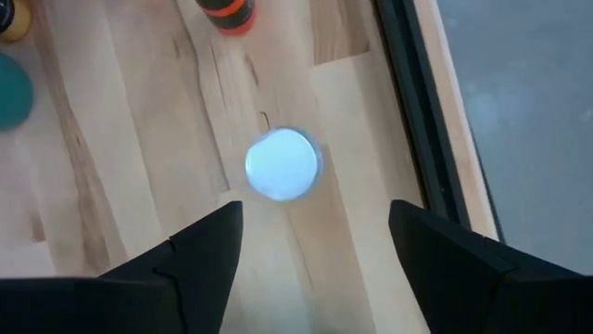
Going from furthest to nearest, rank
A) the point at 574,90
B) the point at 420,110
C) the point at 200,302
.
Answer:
the point at 574,90, the point at 420,110, the point at 200,302

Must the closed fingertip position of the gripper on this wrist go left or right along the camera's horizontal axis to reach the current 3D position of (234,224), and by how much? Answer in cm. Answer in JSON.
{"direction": "left", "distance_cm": 2.9}

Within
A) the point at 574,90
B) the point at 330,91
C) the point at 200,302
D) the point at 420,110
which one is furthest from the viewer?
the point at 574,90

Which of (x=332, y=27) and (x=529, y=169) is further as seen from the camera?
(x=529, y=169)

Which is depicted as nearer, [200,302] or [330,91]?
[200,302]

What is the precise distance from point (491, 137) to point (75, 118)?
0.873 m

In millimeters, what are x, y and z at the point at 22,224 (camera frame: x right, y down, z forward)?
(-203, 45, 223)

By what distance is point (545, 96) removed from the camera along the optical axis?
767mm

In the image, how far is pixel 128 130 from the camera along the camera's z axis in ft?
0.712

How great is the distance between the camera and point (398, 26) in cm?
18.7

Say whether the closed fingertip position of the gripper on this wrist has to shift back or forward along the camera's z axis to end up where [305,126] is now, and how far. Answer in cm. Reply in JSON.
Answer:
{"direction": "forward", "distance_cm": 10.0}

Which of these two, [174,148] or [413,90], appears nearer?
[413,90]

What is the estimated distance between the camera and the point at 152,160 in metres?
0.216

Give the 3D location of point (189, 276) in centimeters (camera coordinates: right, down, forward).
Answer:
(-2.2, 2.3, 6.3)

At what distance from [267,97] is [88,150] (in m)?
0.137

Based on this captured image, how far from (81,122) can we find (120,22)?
78 mm

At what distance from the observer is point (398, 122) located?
0.672 ft

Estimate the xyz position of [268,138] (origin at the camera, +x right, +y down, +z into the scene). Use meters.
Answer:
(-0.010, -0.009, 0.111)

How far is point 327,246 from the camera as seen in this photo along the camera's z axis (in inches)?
8.24

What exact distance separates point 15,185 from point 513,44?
1.003 m

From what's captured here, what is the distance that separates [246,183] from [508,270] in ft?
0.560

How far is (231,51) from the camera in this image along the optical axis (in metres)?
0.212

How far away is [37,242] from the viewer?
0.222 m

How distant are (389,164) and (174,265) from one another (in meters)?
0.171

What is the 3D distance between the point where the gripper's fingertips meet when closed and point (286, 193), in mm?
16

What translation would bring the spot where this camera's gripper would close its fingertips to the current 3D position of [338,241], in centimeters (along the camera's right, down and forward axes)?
(2.0, 3.5, 10.0)

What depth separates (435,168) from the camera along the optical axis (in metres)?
0.187
